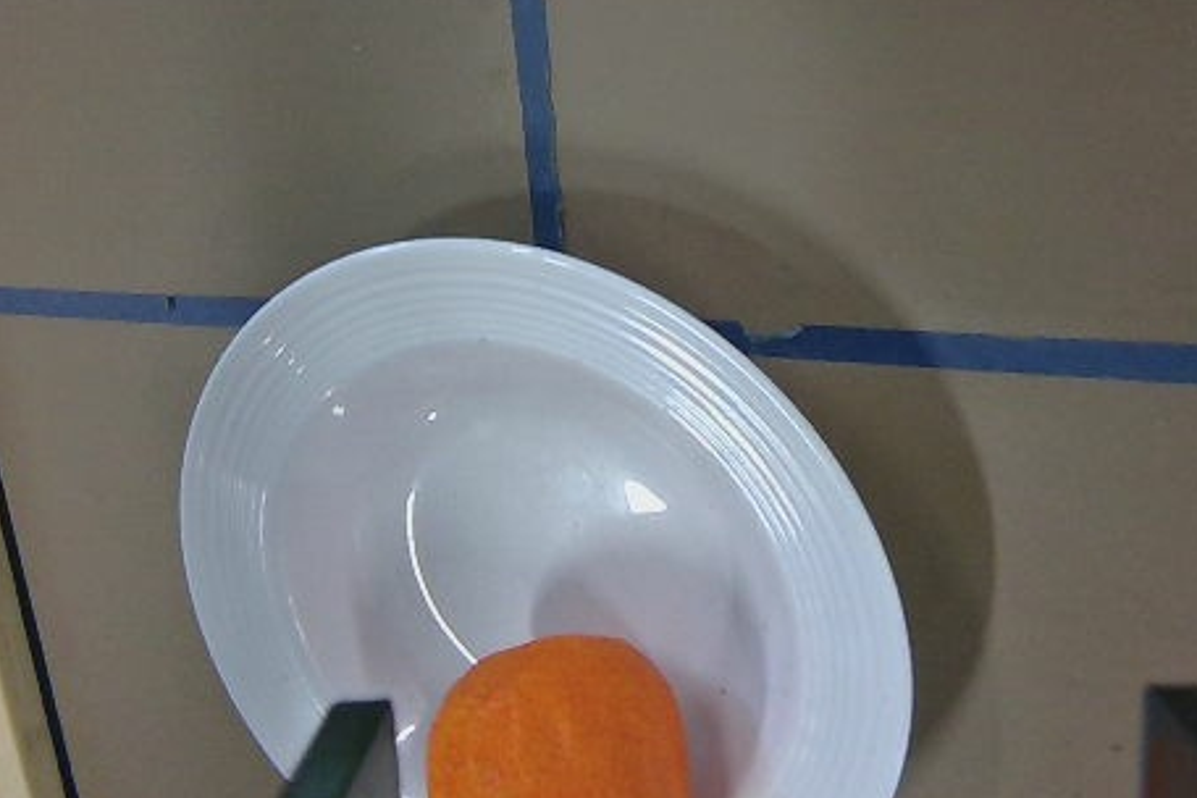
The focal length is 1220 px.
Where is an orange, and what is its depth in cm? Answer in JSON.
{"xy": [557, 762], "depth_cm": 31.1}
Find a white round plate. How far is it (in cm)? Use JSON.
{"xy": [471, 447], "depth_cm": 35.5}
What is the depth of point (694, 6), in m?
0.304
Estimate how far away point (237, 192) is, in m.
0.370
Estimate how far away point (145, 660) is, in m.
0.446
